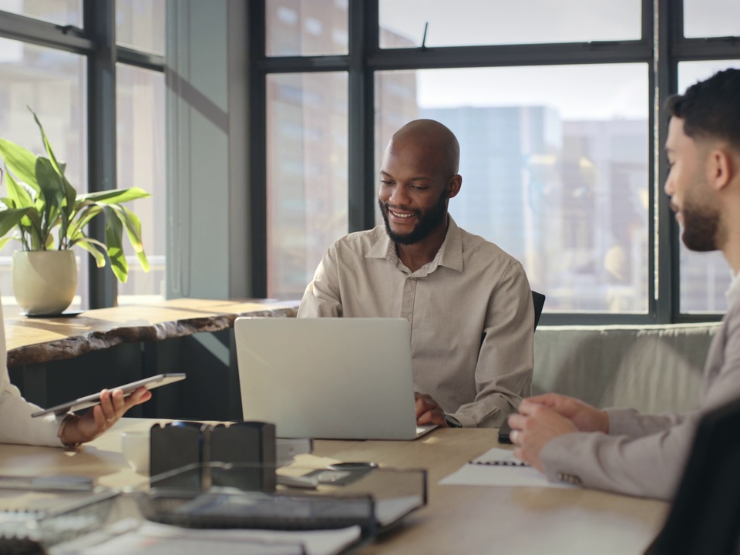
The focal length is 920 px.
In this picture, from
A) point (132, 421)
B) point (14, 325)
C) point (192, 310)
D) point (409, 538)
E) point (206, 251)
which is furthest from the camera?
point (206, 251)

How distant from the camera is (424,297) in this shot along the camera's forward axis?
2.60m

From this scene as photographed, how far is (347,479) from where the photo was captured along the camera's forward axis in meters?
1.35

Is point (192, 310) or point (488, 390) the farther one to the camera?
point (192, 310)

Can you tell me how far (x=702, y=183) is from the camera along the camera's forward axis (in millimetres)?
1471

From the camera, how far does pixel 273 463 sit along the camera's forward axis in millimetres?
1424

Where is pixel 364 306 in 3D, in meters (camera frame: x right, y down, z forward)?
(-0.02, 0.08, 2.67)

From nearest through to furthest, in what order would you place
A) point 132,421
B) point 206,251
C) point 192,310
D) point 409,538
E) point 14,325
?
1. point 409,538
2. point 132,421
3. point 14,325
4. point 192,310
5. point 206,251

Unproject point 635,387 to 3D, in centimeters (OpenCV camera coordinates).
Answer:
(107, 44, 374)

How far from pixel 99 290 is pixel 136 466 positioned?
2800 millimetres

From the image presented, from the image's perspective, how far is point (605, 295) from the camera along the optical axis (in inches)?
184

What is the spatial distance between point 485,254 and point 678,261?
7.64 feet

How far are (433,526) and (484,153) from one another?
371 centimetres

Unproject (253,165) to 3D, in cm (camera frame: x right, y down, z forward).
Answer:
(-63, -60, 492)

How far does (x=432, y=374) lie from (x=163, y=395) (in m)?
2.14

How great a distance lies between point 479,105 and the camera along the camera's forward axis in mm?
4775

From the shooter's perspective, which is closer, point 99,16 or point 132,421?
point 132,421

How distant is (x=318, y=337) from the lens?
69.8 inches

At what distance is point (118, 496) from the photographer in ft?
3.68

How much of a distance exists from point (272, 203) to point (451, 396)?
2.62m

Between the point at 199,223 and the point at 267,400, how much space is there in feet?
9.69

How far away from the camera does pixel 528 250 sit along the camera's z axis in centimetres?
473

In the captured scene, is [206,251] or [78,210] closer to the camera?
[78,210]
